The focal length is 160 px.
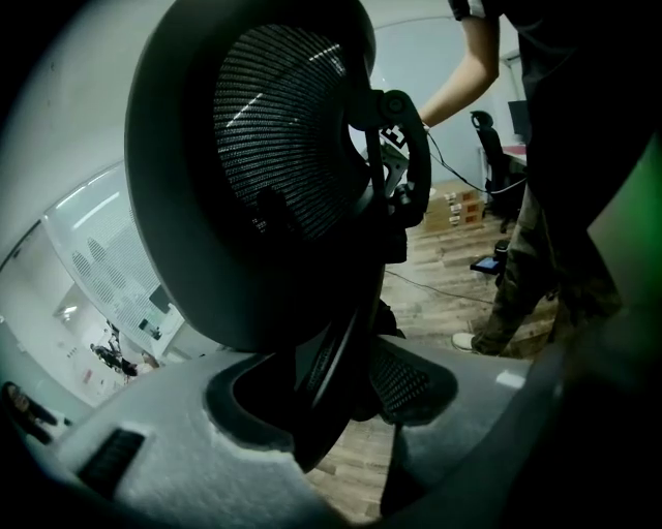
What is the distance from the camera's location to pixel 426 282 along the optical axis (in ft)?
3.932

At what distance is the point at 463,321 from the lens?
0.831 meters

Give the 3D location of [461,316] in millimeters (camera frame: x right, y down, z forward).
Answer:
(901, 377, 863)

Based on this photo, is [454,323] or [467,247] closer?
[454,323]

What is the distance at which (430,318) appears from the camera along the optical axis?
96.6 centimetres

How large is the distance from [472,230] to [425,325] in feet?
4.180

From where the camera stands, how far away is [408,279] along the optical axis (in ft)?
4.286

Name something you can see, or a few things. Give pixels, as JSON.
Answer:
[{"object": "mesh backrest", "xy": [259, 187]}]

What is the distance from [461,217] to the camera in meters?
1.439

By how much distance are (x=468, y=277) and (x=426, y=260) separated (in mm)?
409

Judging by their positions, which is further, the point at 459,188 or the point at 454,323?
the point at 459,188

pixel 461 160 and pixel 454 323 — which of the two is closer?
pixel 454 323

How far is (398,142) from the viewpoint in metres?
0.236

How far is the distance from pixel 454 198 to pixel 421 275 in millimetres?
956

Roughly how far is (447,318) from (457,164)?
198.8cm

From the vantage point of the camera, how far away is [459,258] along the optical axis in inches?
47.65

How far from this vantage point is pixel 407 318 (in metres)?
1.048

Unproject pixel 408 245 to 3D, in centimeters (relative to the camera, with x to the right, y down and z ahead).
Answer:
(85.3, -19.0, 163.2)
